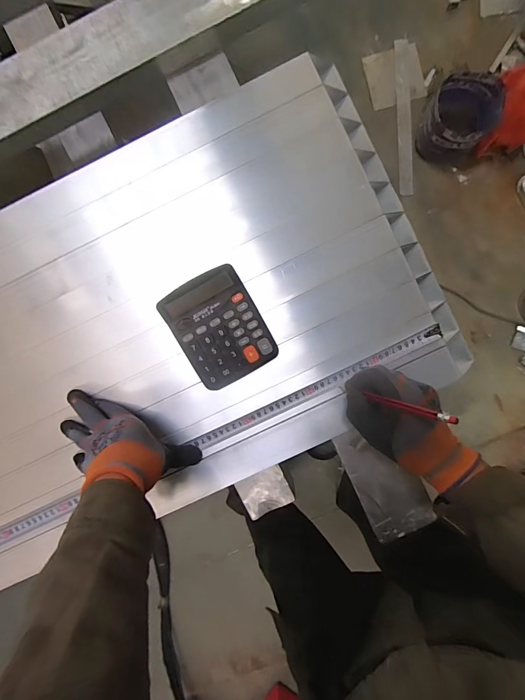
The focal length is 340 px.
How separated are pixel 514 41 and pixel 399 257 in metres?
1.317

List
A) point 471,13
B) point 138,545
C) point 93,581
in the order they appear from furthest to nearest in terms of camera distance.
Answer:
point 471,13, point 138,545, point 93,581

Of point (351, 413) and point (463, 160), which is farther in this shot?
point (463, 160)

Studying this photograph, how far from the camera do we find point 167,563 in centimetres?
128.8

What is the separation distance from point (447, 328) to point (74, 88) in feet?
2.150

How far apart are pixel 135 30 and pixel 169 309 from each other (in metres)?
0.415

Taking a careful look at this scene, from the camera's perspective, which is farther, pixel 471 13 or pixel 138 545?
pixel 471 13

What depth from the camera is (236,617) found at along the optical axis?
4.260 feet

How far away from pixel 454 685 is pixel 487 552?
157mm

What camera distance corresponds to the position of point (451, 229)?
121.0cm

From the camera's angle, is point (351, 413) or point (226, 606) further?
point (226, 606)

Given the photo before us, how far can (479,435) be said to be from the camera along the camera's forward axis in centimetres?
125.1

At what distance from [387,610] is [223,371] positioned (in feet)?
1.287

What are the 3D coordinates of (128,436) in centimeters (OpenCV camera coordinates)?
(-16.6, 10.7, 42.4)

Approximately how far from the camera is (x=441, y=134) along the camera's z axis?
1.055 metres

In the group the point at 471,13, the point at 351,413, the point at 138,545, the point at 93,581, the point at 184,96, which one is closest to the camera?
the point at 93,581

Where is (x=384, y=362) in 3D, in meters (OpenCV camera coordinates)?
(0.172, 0.017, 0.480)

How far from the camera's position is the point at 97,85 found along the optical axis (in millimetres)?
498

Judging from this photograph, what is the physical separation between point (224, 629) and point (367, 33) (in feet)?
7.345

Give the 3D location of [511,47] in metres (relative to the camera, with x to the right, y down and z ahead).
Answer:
(0.846, -1.027, 1.159)

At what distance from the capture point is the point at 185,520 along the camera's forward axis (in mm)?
1291

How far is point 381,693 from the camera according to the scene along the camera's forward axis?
267 millimetres

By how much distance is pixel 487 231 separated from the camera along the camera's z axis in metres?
1.198
